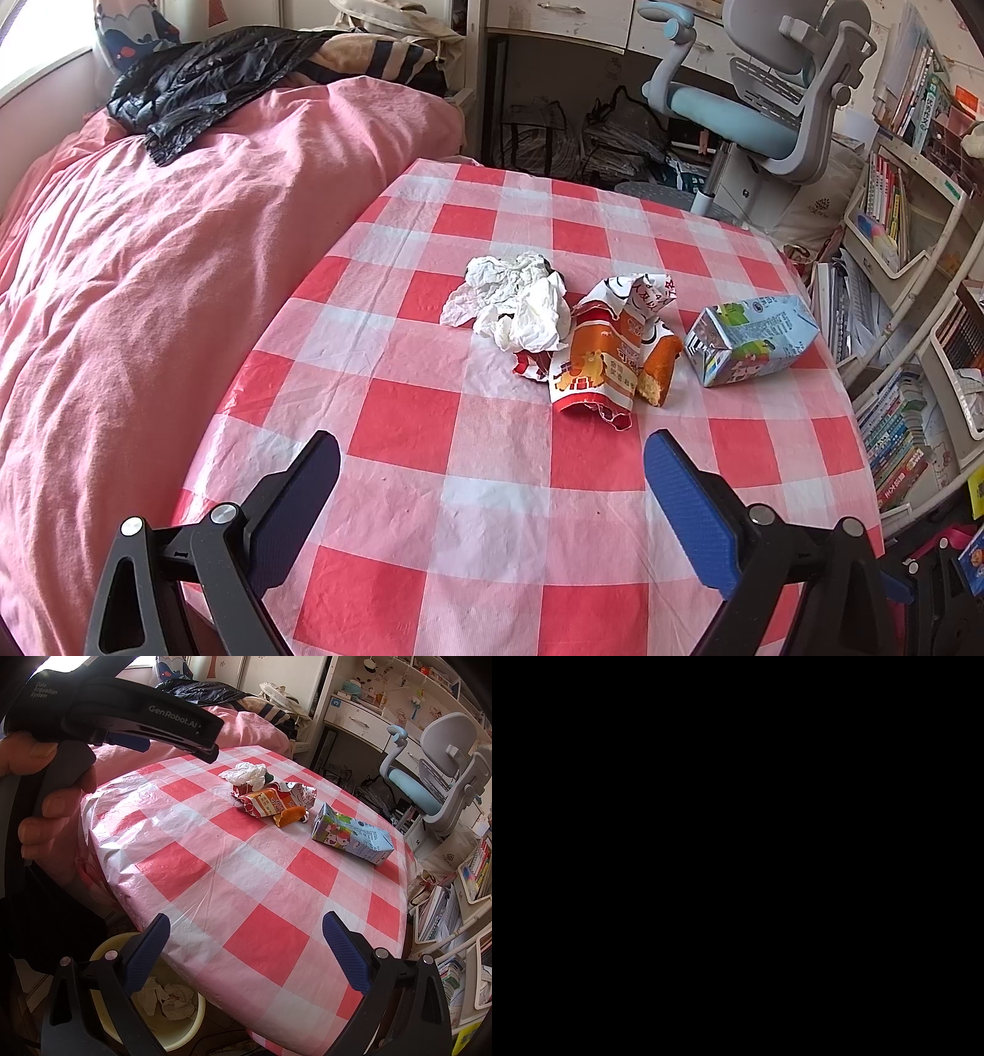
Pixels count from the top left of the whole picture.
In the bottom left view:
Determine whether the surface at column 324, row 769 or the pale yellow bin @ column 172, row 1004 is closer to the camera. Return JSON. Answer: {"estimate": "pale yellow bin @ column 172, row 1004"}
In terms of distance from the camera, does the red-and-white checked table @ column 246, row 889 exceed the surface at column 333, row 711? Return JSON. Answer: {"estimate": false}
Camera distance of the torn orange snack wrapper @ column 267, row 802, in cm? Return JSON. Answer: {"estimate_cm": 25.3}
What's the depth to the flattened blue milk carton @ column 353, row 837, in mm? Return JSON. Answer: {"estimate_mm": 220}
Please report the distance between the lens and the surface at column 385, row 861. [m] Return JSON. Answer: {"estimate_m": 0.261}
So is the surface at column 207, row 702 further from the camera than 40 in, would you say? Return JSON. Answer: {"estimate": false}
